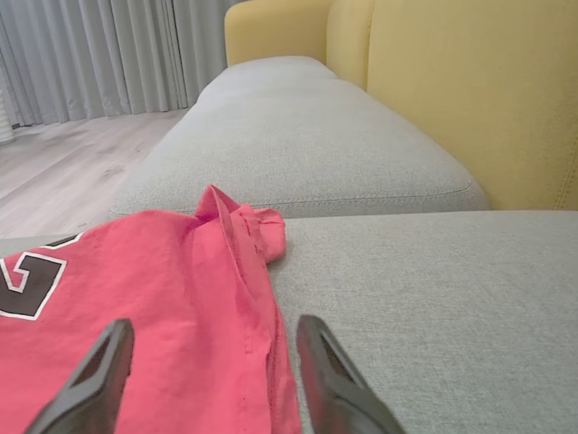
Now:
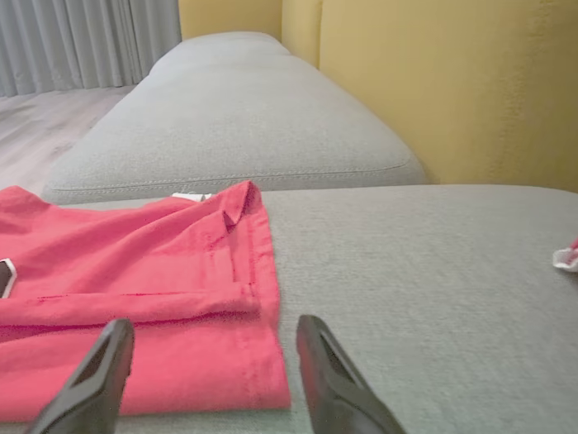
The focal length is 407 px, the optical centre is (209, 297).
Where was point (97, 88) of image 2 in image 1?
[144, 113]
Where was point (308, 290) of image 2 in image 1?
[386, 318]
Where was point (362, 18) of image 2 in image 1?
[415, 42]
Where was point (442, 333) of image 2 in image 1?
[528, 365]
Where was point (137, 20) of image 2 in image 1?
[184, 47]
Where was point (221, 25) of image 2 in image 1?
[266, 50]
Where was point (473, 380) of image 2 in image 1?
[565, 414]
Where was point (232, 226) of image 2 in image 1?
moved
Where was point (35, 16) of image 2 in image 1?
[88, 46]
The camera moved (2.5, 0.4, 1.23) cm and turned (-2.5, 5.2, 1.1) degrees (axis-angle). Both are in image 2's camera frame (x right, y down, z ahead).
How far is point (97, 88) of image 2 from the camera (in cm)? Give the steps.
Same point in image 1: (144, 113)
Lens distortion: small
With the camera's turn undone = (144, 113) rotated by (2.5, -5.2, -1.1) degrees = (100, 89)
Shift in x = 100 − 97 = 3 px, too small to triangulate
Depth ≈ 327.7 cm
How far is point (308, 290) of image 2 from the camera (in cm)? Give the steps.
Same point in image 1: (386, 318)
Lens distortion: small
With the camera's turn undone = (386, 318) rotated by (2.5, -5.2, -1.1) degrees = (344, 297)
Shift in x = 344 − 308 = 36 px
Pixels from centre = 344 − 209 = 135 px
Depth = (focal length × move right − pixels from centre × move ahead) ÷ shift = (407 × 2.5 − 135 × 1.23) ÷ 36 = (1017.5 − 166.05) ÷ 36 = 851.45 ÷ 36 = 23.7 cm
